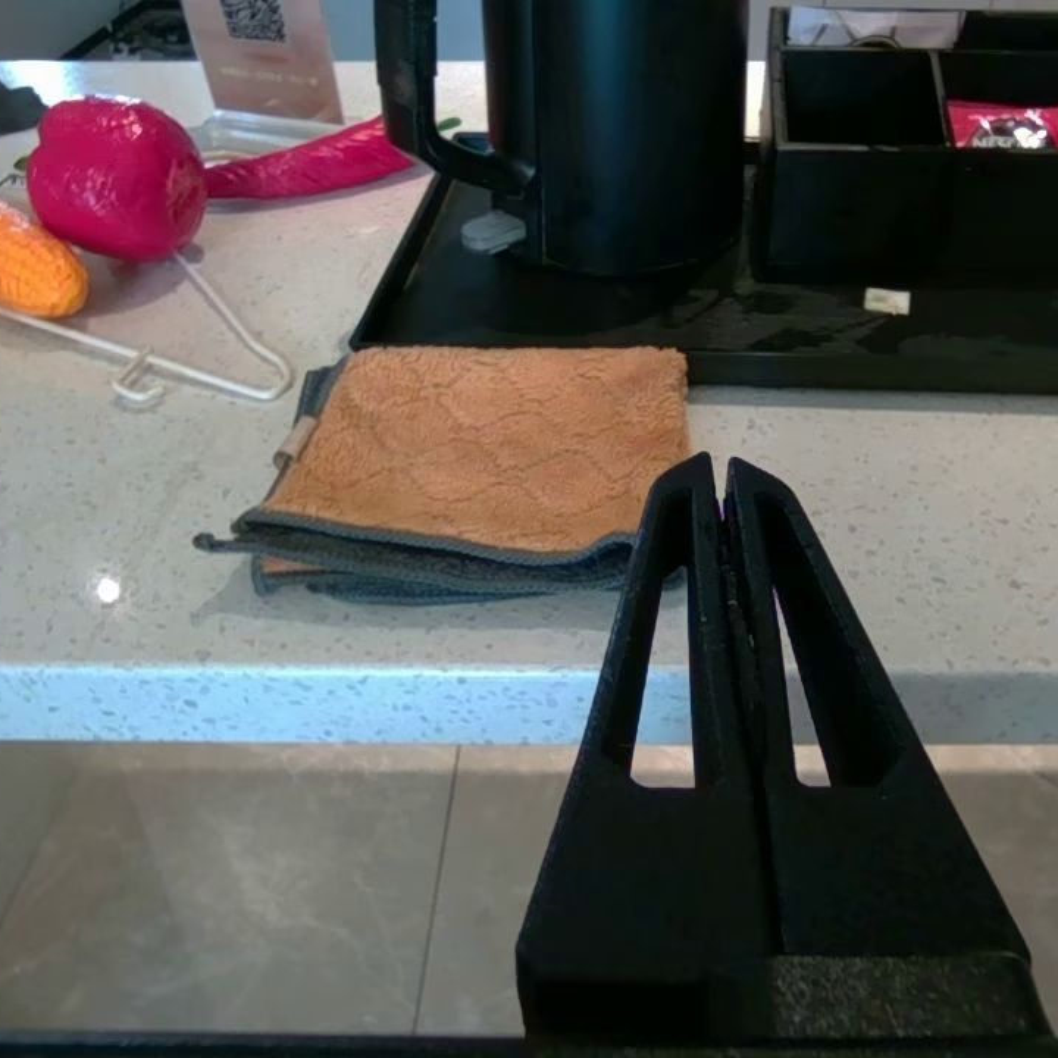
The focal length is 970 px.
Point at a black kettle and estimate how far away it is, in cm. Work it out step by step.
Location: (607, 171)
Endpoints: (391, 138), (742, 138)
Span in pixels = 742 - 391 = 351 px
Actual span ≈ 16.6 cm
Distance from the camera = focal length · actual span / span in pixels = 970 · 16.6 / 351 = 45.9 cm
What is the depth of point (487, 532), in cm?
30.9
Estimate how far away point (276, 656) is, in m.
0.297
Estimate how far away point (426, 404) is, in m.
0.362
